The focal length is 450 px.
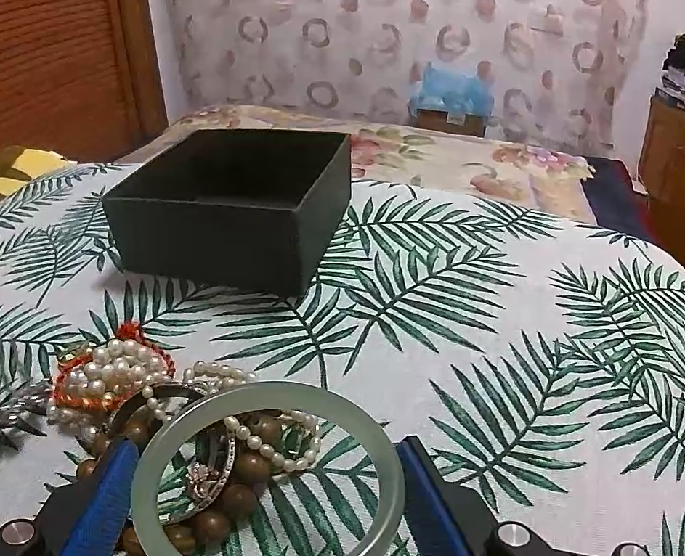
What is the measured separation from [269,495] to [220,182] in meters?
0.265

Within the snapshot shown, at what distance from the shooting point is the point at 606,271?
0.286m

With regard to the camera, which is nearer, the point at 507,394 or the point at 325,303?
the point at 507,394

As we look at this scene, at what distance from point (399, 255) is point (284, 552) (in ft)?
0.647

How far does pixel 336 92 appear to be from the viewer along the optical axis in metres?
2.062

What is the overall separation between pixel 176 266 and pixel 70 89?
111.3 cm

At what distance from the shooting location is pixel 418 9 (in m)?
1.760

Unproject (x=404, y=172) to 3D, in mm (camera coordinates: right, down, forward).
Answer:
(165, -271, 1124)

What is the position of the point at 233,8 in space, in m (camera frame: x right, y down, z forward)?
(-0.469, -1.355, 1.884)

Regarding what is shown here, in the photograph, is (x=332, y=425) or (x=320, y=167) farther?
(x=320, y=167)

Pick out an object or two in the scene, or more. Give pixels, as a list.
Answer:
- pale green jade bangle (269, 499)

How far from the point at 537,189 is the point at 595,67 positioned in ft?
3.720

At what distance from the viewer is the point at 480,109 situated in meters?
1.834

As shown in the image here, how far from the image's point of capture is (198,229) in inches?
9.37

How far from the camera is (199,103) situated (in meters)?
2.227

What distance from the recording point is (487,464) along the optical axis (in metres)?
0.170

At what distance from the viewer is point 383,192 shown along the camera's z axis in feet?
1.183

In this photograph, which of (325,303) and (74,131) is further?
(74,131)
